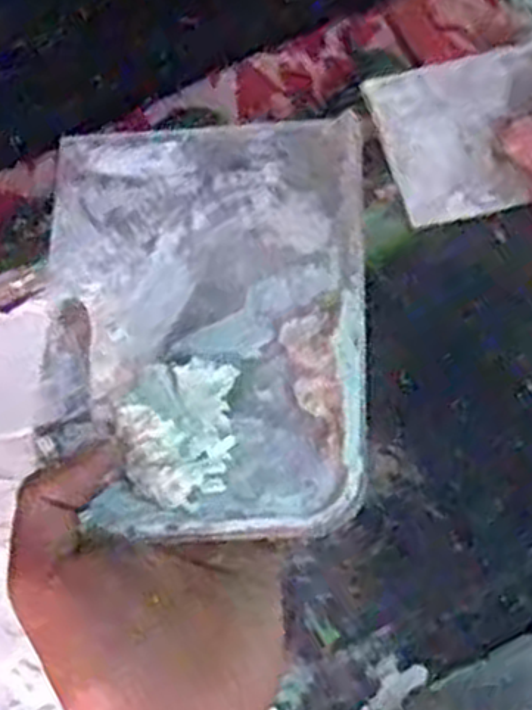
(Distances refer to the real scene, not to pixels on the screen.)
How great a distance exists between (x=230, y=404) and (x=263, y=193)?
81 mm

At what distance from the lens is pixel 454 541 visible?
66.5cm

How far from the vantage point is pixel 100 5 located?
2.633 ft

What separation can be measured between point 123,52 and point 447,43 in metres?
0.24

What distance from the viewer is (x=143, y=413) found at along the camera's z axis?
37.2 centimetres

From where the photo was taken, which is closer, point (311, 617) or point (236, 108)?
point (311, 617)

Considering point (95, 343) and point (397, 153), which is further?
point (95, 343)

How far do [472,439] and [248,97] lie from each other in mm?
319

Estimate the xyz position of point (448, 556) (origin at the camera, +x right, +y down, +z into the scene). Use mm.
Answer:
(105, 116, 662)

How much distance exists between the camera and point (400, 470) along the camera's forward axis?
2.228 feet

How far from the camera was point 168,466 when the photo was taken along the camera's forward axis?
361 mm

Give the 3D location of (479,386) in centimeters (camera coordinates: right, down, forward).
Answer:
(12.8, 1.9, 68.9)

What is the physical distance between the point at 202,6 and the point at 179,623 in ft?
1.89

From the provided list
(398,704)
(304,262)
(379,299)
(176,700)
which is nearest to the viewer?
(176,700)

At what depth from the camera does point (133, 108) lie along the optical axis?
0.82 meters

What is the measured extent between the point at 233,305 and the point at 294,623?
29.9 cm

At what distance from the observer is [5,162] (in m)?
0.80

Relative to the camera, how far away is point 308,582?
0.65 metres

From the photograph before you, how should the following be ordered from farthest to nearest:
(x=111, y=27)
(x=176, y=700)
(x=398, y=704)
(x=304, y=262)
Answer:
(x=111, y=27) → (x=398, y=704) → (x=304, y=262) → (x=176, y=700)

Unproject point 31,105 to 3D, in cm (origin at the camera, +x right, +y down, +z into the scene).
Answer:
(-16.6, -17.7, 79.4)

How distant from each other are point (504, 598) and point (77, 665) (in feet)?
1.21

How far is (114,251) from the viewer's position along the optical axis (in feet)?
1.35
